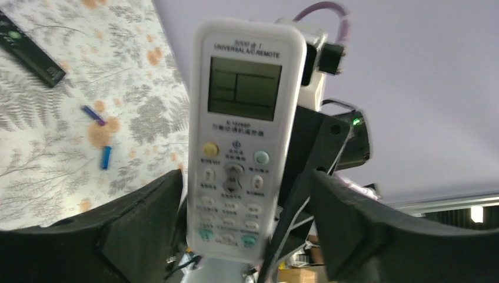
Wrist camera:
- How far is the white remote control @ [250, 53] from where the fingertips are?
- 3 in.
- Given the gripper's current pointing direction, how far ahead of the fingertips is the black remote?
A. 14 in B. 6 in C. 23 in D. 9 in
- D.
- For alignment with the black remote, what lateral step should the arm take?
A. left: 12 in B. right: 12 in
- A.
